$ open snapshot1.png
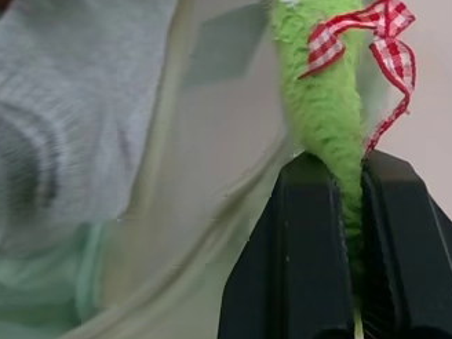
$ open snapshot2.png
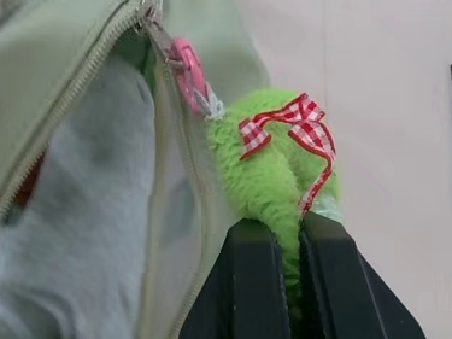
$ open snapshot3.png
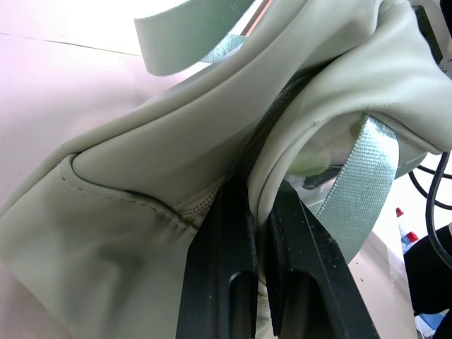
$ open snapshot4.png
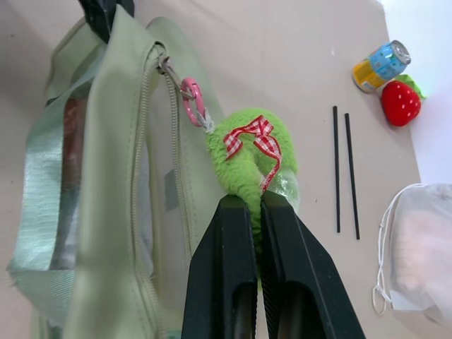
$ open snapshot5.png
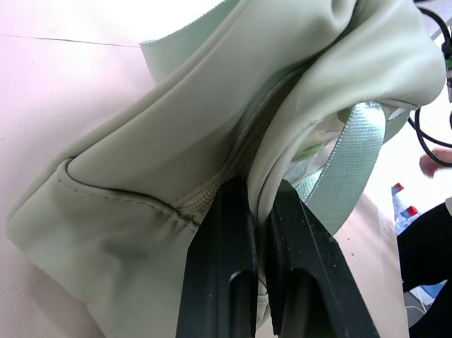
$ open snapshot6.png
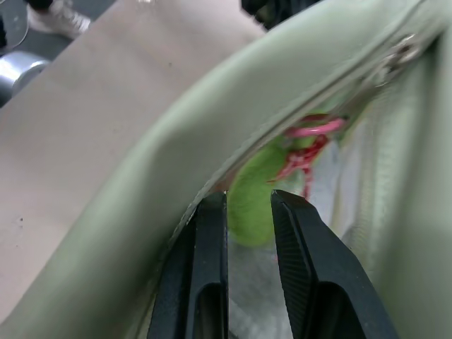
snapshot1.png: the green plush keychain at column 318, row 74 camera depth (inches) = 3.5
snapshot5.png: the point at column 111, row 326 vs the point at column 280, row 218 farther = point at column 111, row 326
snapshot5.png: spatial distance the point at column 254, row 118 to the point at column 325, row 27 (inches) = 1.1
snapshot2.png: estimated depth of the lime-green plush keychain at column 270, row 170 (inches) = 3.7
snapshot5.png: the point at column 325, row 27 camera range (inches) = 2.7
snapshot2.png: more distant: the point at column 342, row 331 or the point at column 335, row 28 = point at column 335, row 28
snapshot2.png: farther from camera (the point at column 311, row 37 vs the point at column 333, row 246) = point at column 311, row 37
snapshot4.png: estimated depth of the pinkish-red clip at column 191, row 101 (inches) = 4.8
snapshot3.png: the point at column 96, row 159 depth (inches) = 2.8
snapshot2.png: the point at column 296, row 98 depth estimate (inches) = 4.2
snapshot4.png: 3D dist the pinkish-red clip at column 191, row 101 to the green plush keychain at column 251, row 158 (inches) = 1.7
